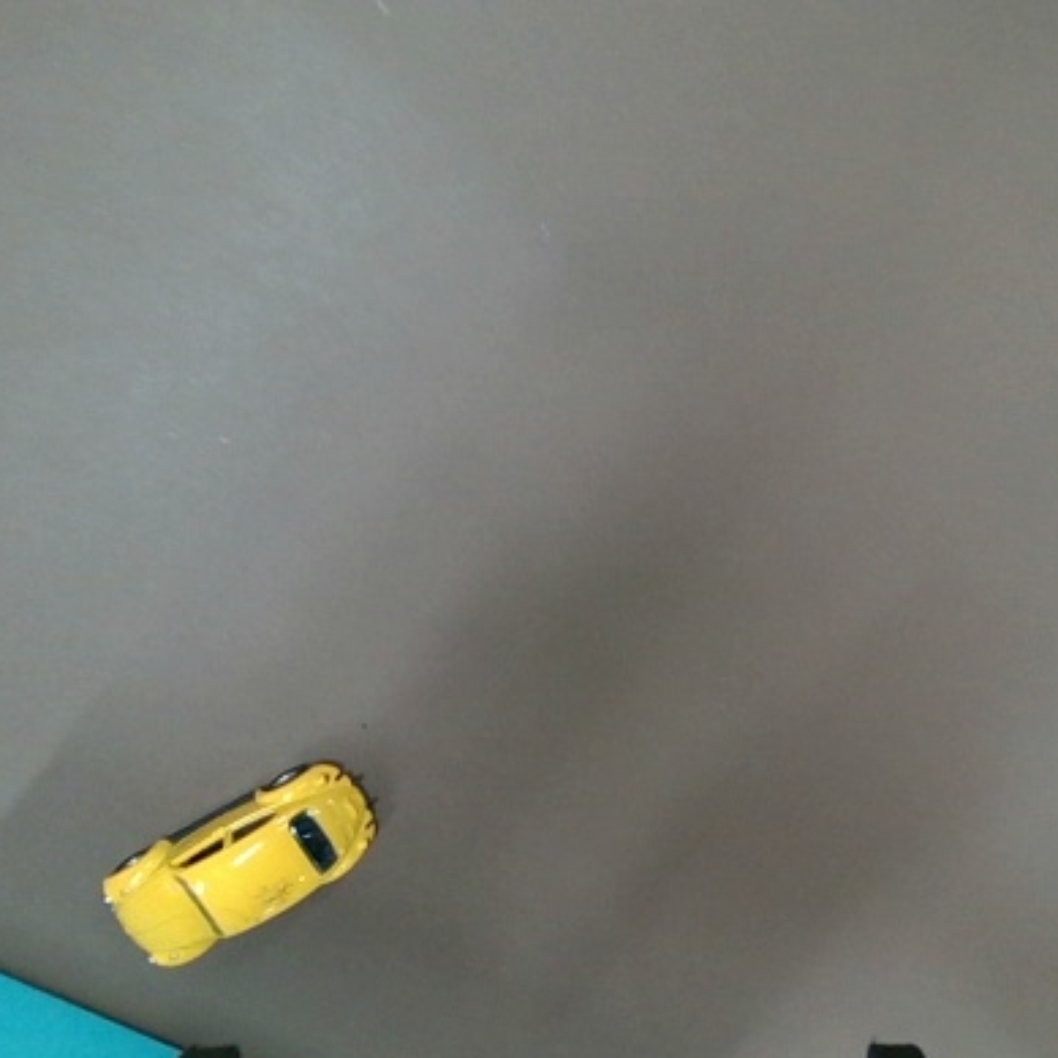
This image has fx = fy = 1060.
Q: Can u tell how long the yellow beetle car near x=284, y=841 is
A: Probably 10.4 centimetres.
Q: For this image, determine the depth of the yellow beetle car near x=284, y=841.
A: About 40.3 centimetres from the camera.
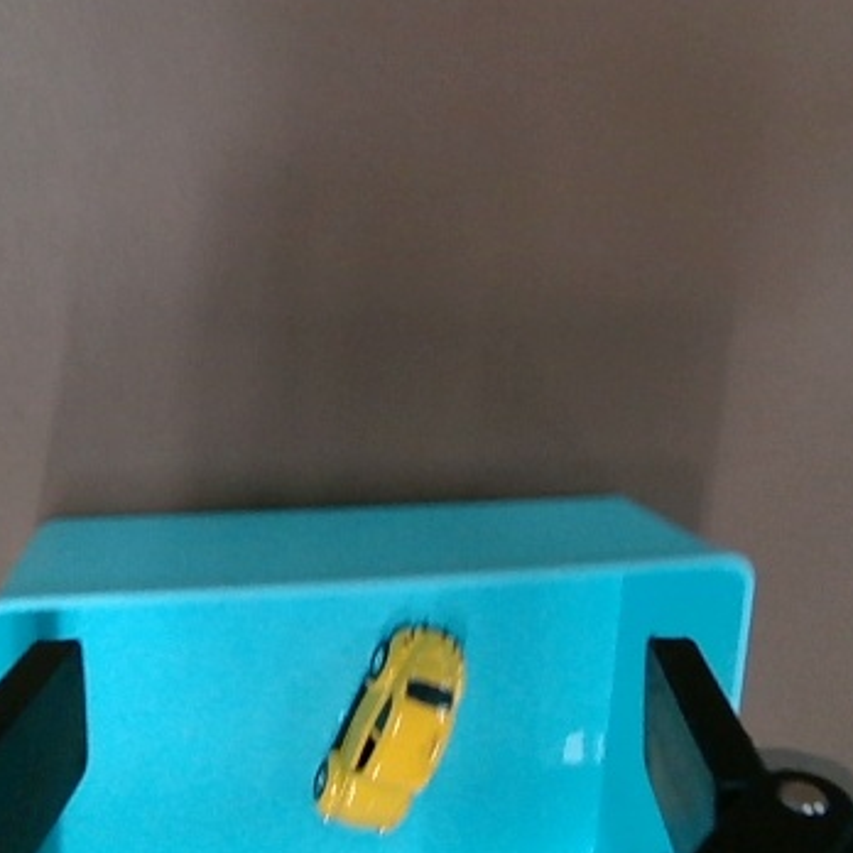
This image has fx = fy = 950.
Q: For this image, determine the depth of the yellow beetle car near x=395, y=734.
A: About 44.5 centimetres from the camera.
